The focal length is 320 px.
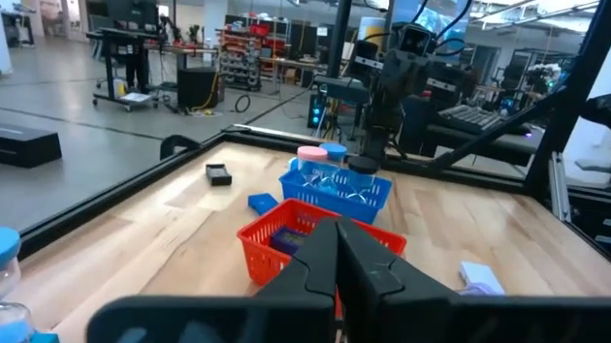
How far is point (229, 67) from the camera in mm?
4987

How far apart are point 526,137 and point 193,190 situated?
0.99 metres

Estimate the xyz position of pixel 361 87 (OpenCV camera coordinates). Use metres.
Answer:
(0.189, -0.285, 1.068)

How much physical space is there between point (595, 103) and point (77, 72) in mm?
6290

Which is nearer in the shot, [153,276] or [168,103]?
[153,276]

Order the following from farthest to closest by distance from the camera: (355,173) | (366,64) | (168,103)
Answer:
(168,103) → (366,64) → (355,173)

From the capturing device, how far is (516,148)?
0.89 meters

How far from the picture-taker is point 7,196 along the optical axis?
6.173ft

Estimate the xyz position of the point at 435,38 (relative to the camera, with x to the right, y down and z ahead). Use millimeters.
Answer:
(220, -225, 527)

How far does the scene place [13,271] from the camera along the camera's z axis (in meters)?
0.21

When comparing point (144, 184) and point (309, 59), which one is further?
point (309, 59)

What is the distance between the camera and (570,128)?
631 millimetres

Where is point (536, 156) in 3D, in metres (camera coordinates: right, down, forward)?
(0.503, -0.033, 0.675)

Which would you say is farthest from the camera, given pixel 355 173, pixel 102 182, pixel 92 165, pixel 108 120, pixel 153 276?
pixel 108 120

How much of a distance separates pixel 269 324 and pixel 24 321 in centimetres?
28.9

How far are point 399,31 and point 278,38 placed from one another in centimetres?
484.0

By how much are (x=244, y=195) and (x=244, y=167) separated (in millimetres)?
125

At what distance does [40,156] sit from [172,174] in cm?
248.5

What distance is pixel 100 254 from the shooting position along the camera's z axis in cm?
34.0

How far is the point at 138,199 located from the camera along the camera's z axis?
45.8 cm

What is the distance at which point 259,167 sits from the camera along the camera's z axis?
2.104ft

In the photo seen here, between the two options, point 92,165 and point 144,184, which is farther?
point 92,165

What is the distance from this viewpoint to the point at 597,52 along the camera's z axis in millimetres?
582
